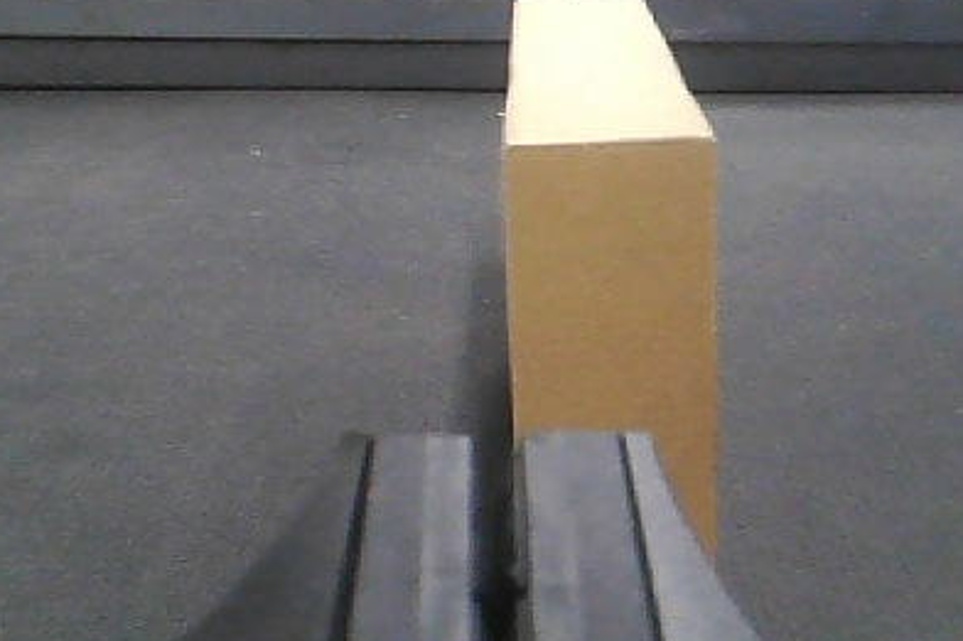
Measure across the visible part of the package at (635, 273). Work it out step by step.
True size ≈ 5.3 cm
Edge pixels: (507, 273), (716, 273)
Apparent size = 716 - 507 = 209 px
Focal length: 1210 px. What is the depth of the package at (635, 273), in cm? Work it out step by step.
Depth = focal length × true size / apparent size = 1210 × 5.3 / 209 = 30.7 cm
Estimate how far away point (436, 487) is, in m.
0.10
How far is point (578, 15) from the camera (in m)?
0.47
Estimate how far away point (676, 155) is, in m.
0.30
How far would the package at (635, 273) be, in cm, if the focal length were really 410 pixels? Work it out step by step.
Depth = focal length × true size / apparent size = 410 × 5.3 / 209 = 10.4 cm
